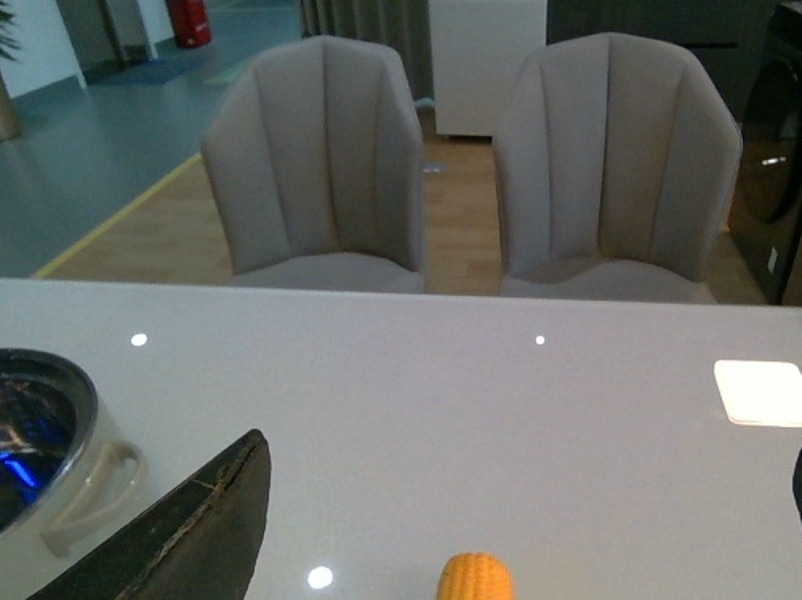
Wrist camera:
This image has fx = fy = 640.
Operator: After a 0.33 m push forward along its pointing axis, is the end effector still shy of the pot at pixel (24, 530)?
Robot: no
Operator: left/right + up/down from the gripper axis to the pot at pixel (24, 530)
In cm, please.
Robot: 26.3 to the left; 21.2 down
